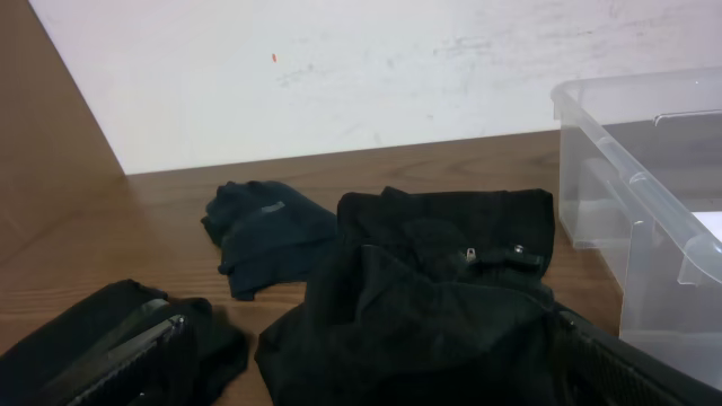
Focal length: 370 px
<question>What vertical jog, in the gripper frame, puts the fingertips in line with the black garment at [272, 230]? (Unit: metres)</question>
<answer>0.126 metres down.</answer>
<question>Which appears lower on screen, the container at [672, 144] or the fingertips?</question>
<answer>The fingertips.</answer>
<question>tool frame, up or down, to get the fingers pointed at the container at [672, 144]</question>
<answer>Down.</answer>
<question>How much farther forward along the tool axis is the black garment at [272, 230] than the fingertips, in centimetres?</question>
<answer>26.9 centimetres.</answer>
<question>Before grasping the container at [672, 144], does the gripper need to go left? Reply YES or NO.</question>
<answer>NO.</answer>
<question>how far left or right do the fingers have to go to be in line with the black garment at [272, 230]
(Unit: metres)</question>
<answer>0.098 metres left.</answer>
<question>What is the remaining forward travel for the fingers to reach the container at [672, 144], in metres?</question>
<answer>0.273 metres.</answer>
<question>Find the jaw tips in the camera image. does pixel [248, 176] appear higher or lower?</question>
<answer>Higher.</answer>
